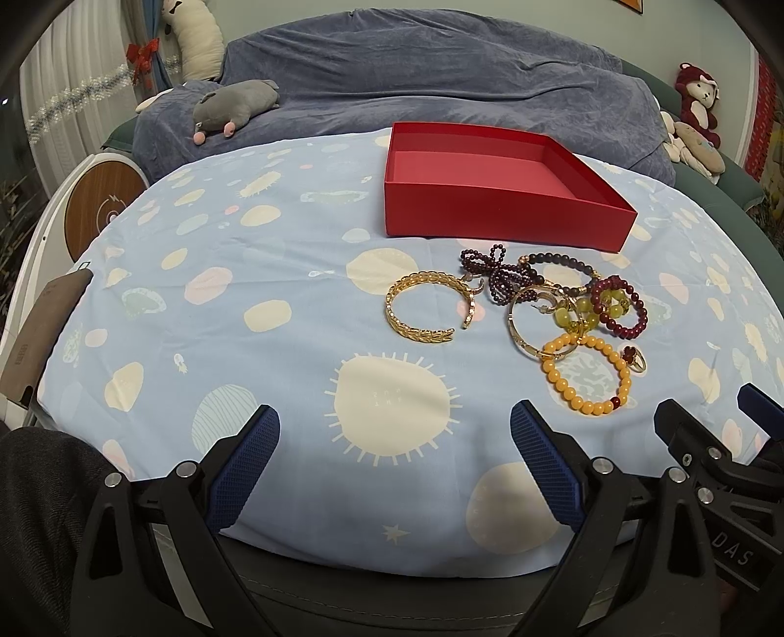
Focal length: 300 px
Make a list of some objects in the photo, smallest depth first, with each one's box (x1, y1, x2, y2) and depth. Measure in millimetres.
- yellow bead bracelet: [542, 333, 631, 416]; 148 mm
- gold ring: [627, 347, 647, 373]; 154 mm
- dark red bead bracelet: [591, 275, 648, 340]; 192 mm
- gold ring: [507, 285, 586, 360]; 201 mm
- gold bangle: [385, 271, 484, 343]; 206 mm
- black bead bracelet: [518, 252, 600, 297]; 225 mm
- red box: [385, 122, 637, 252]; 330 mm
- gray plush toy: [193, 80, 279, 145]; 777 mm

